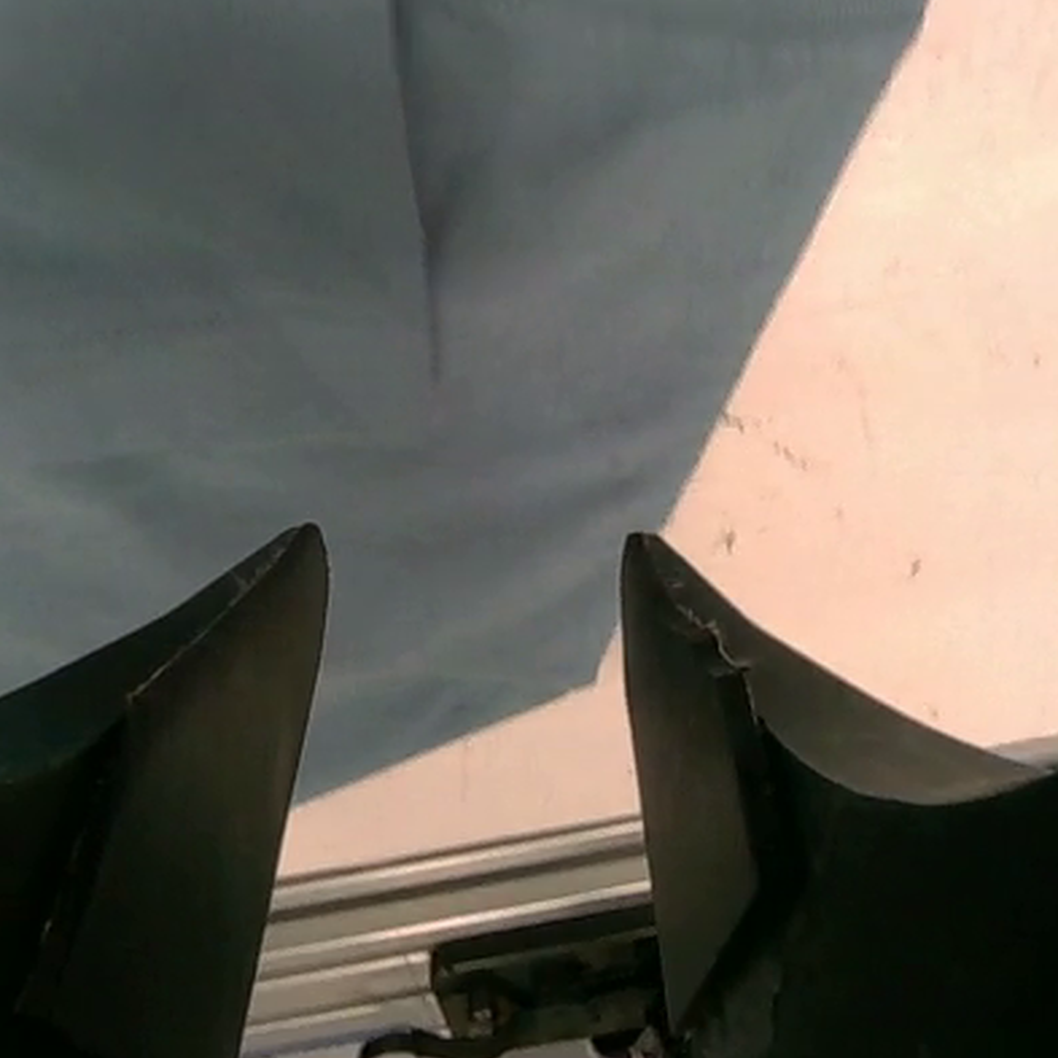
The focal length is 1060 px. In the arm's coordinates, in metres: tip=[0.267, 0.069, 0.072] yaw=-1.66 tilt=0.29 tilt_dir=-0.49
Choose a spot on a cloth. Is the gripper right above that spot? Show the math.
Cloth: at (176, 170)
Spot straight below the gripper: (445, 338)
Error right in the picture: about -0.043 m
Error up in the picture: about 0.035 m
Picture right, in the arm's axes = (cos(yaw), sin(yaw)) = (cos(-1.66), sin(-1.66)) = (-0.089, -0.996)
Picture up, in the arm's axes = (-sin(yaw), cos(yaw)) = (0.996, -0.089)
Move = error right * picture right + error up * picture up = -0.043 * (-0.089, -0.996) + 0.035 * (0.996, -0.089) = (0.039, 0.040) m
New position = tip + move = (0.267, 0.069) + (0.039, 0.040) = (0.306, 0.109) m
Distance to move = sqrt(0.039^2 + 0.040^2) = 0.056 m
Lined up (within 0.02 m)? 0.056 >= 0.02, so no
